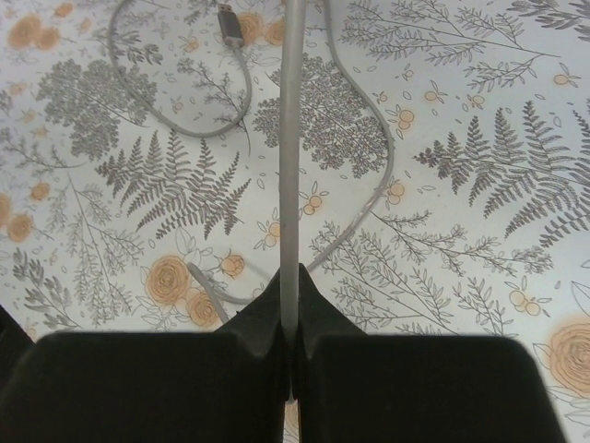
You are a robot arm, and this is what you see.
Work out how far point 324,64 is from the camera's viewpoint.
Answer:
0.307 m
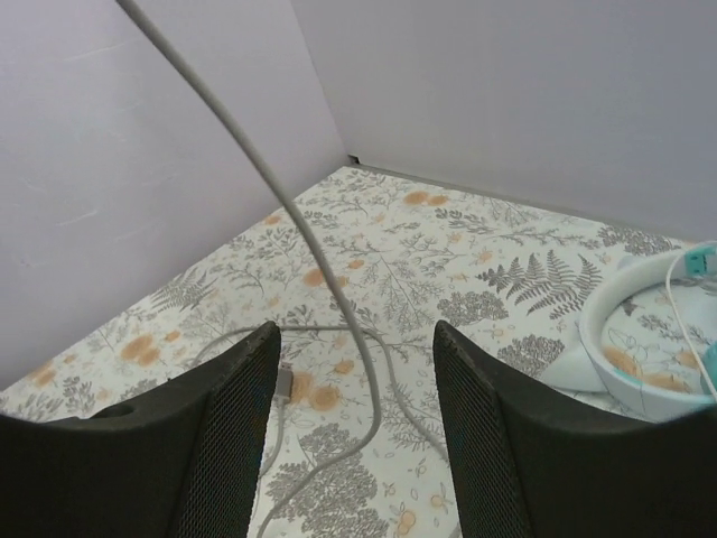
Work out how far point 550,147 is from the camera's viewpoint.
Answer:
0.534 m
